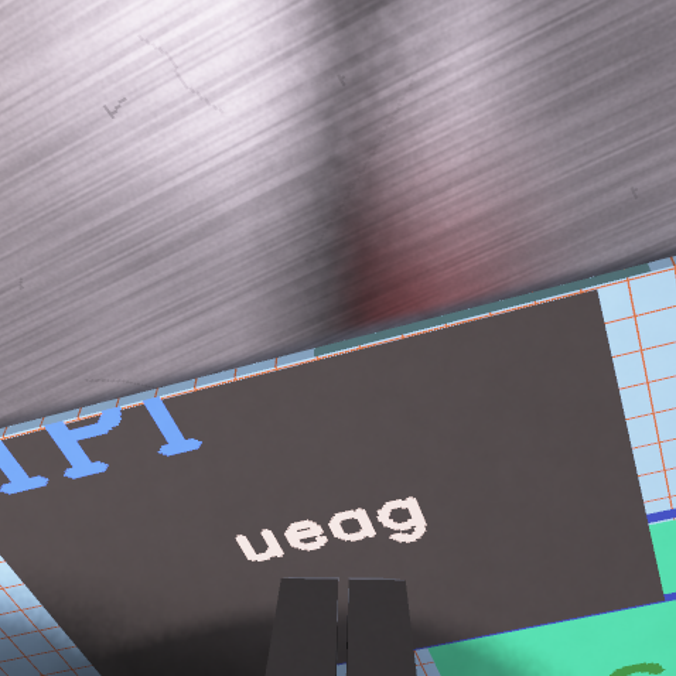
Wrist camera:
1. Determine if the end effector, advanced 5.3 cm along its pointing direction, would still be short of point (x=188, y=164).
yes
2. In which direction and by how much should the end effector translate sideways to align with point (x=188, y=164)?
left: 2.8 cm
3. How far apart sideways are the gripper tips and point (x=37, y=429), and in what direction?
left: 6.4 cm
